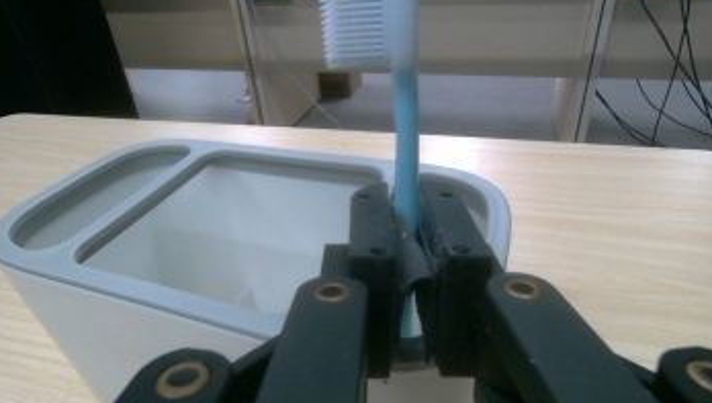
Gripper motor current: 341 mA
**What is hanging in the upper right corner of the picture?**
Black cables

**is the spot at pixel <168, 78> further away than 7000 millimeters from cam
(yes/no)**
no

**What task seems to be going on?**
Placing or removing a toothbrush

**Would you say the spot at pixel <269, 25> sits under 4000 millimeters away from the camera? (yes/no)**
yes

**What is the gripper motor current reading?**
The gripper motor current is 341 mA.

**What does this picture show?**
A dark robotic gripper holds a light blue toothbrush over a white and grey holder with several compartments on a light wooden table.

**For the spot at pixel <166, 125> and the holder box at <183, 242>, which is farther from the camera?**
the spot at pixel <166, 125>

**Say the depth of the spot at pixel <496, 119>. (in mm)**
1986 millimeters

